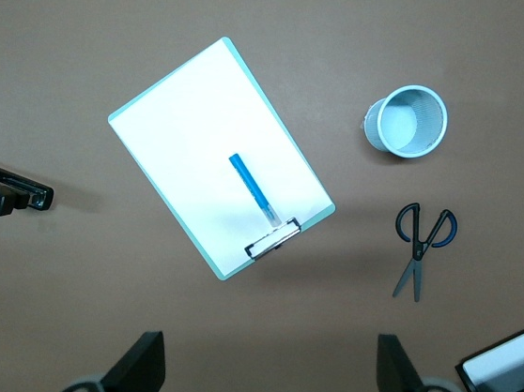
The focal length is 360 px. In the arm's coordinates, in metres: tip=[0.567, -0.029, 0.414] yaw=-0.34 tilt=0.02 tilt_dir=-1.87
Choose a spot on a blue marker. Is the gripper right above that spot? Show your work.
Blue marker: pixel (252, 188)
Spot straight below the gripper: (288, 214)
Gap right in the image ≈ -0.055 m
Gap up in the image ≈ 0.043 m
Image right, in the arm's axes = (cos(yaw), sin(yaw)) = (cos(-0.34), sin(-0.34)) = (0.943, -0.333)
Image up, in the arm's axes = (-sin(yaw), cos(yaw)) = (0.333, 0.943)
Move = gap right · image right + gap up · image up = -0.055 · (0.943, -0.333) + 0.043 · (0.333, 0.943) = (-0.038, 0.059) m
Target = tip + move = (0.567, -0.029) + (-0.038, 0.059) = (0.529, 0.030) m
Distance to move = √((-0.038)² + 0.059²) = 0.070 m
Lined up (within 0.02 m)? 0.070 ≥ 0.02, so no
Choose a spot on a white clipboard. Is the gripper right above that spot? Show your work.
White clipboard: pixel (221, 154)
Spot straight below the gripper: (288, 214)
Gap right in the image ≈ -0.103 m
Gap up in the image ≈ 0.095 m
Image right, in the arm's axes = (cos(yaw), sin(yaw)) = (cos(-0.34), sin(-0.34)) = (0.943, -0.333)
Image up, in the arm's axes = (-sin(yaw), cos(yaw)) = (0.333, 0.943)
Move = gap right · image right + gap up · image up = -0.103 · (0.943, -0.333) + 0.095 · (0.333, 0.943) = (-0.065, 0.124) m
Target = tip + move = (0.567, -0.029) + (-0.065, 0.124) = (0.502, 0.095) m
Distance to move = √((-0.065)² + 0.124²) = 0.140 m
Lined up (within 0.02 m)? 0.140 ≥ 0.02, so no
